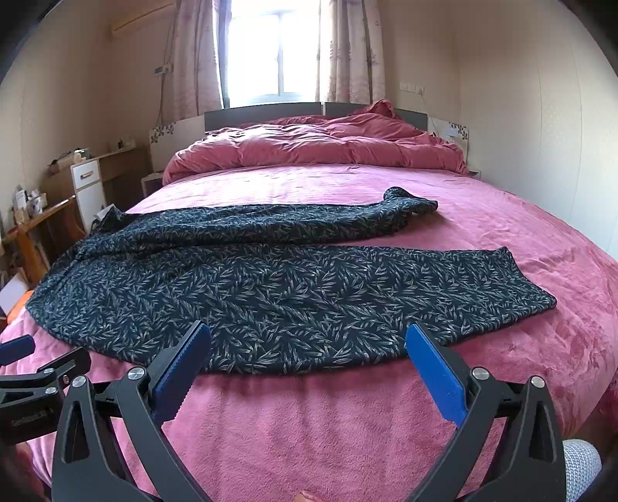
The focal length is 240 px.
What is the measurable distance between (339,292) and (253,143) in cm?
104.5

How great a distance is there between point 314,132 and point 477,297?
1.316m

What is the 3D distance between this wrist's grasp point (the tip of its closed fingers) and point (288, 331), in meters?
0.089

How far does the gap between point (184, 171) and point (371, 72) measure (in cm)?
170.3

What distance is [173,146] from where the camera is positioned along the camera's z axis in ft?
5.252

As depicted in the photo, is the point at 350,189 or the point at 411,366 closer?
the point at 411,366

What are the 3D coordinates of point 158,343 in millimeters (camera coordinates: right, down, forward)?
(-147, 82, 190)

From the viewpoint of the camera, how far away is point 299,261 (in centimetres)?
30.1

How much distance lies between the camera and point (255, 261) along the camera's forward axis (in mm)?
300

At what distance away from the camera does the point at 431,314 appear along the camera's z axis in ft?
0.701

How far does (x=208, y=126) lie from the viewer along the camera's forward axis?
62.20 inches

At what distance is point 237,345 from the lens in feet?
0.639

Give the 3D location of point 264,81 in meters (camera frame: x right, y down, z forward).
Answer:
(-0.390, -1.551, 1.640)

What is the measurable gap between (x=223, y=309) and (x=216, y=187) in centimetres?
61.1

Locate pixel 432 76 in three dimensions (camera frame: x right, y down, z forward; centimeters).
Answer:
(121.7, -179.4, 158.3)

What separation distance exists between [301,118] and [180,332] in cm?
175.6

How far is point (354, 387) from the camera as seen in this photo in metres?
0.165

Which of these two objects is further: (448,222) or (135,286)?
(448,222)

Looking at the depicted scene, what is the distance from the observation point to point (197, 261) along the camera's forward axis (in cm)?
30.2

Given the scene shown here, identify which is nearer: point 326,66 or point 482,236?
point 482,236

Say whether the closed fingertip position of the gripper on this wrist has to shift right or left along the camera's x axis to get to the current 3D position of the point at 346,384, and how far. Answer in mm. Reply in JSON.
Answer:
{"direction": "right", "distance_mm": 29}

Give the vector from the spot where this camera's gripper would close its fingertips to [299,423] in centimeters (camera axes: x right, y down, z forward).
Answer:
(-0.7, 7.9, 1.0)

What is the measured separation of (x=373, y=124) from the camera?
55.07 inches

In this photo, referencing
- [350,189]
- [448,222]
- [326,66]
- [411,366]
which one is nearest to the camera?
[411,366]

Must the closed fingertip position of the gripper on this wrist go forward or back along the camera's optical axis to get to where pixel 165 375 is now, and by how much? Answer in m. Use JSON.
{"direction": "back", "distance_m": 0.063}

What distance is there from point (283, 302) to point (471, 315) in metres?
0.201

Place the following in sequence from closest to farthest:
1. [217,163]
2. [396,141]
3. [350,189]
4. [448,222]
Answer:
1. [448,222]
2. [350,189]
3. [217,163]
4. [396,141]
